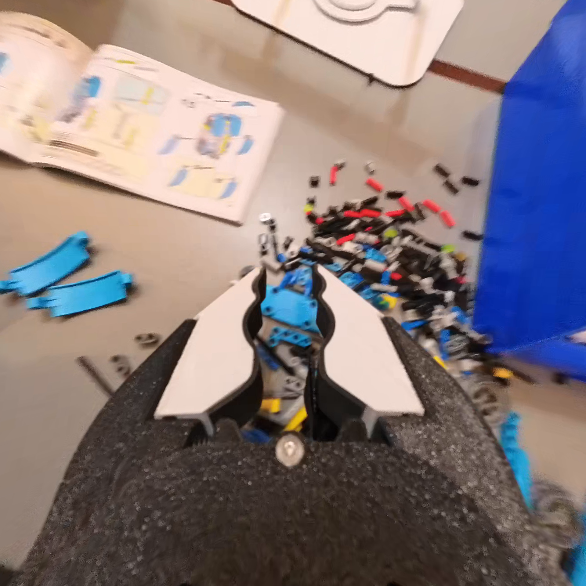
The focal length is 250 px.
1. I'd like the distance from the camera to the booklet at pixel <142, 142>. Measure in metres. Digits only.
0.214
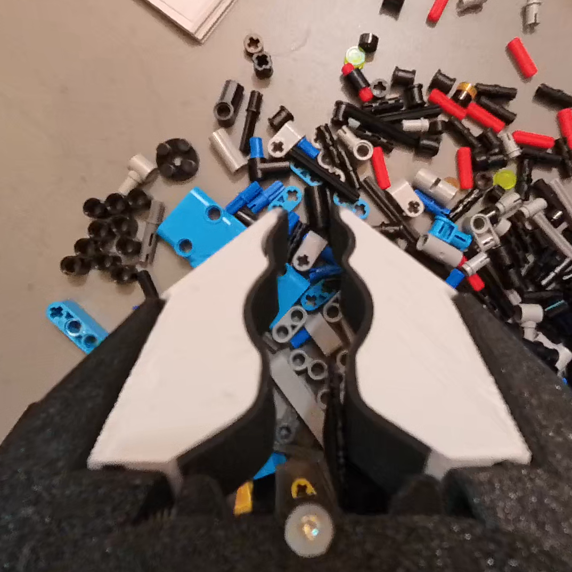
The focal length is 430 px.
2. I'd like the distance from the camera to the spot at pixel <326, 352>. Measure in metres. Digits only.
0.162
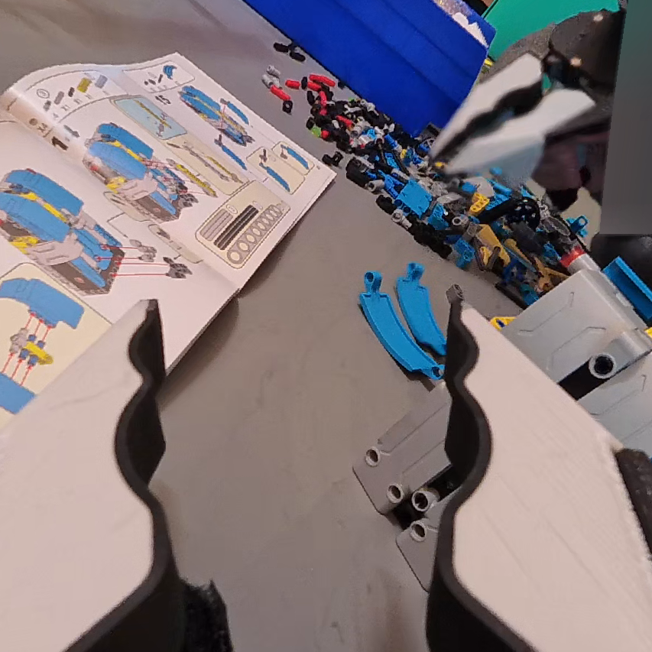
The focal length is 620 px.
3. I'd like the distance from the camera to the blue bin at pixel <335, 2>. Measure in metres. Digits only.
0.567
